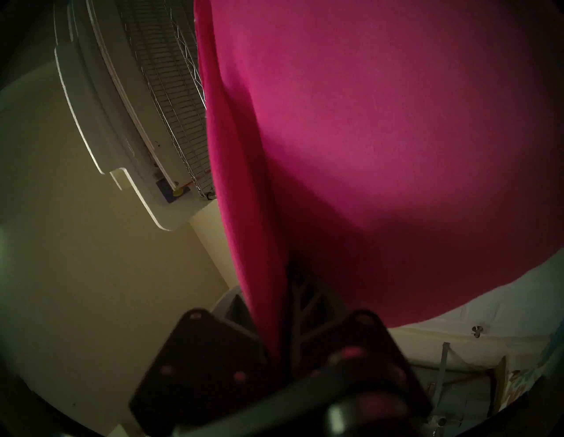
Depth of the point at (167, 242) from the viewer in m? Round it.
1.9
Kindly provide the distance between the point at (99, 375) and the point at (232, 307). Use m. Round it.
2.3
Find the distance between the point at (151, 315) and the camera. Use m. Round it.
1.7
